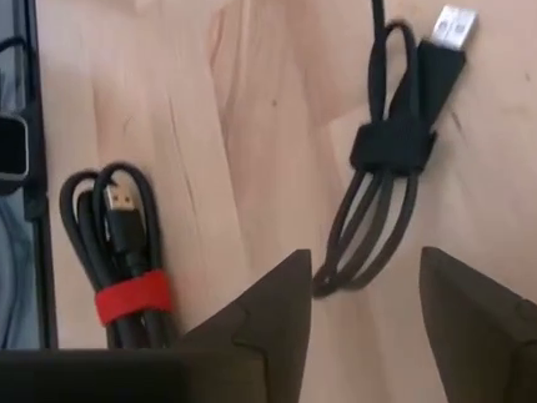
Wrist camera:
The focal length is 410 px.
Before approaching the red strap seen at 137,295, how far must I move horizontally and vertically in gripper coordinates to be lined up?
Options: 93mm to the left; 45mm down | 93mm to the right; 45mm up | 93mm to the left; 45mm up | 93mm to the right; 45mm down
93mm to the left; 45mm down
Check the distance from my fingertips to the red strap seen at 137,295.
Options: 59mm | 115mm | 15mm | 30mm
115mm
